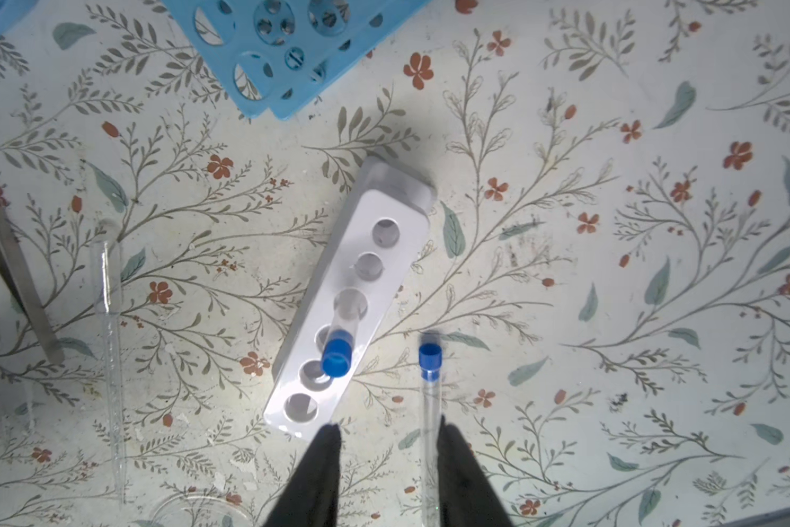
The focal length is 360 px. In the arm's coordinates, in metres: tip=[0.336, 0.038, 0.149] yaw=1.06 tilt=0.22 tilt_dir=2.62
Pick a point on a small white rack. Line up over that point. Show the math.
Small white rack: pixel (340, 309)
Where the gripper would land: (385, 298)
Gap right in the picture ≈ -0.023 m
Gap up in the picture ≈ -0.005 m
Picture right, in the arm's axes = (cos(yaw), sin(yaw)) = (cos(1.06), sin(1.06)) = (0.489, 0.872)
Picture up, in the arm's axes = (-sin(yaw), cos(yaw)) = (-0.872, 0.489)
Move = gap right × picture right + gap up × picture up = -0.023 × (0.489, 0.872) + (-0.005) × (-0.872, 0.489) = (-0.007, -0.023) m
Target = tip + move = (0.336, 0.038) + (-0.007, -0.023) = (0.329, 0.015) m
Length of the move = √((-0.007)² + (-0.023)²) = 0.024 m
Lined up before moving (within 0.02 m)? 0.024 ≥ 0.02, so no
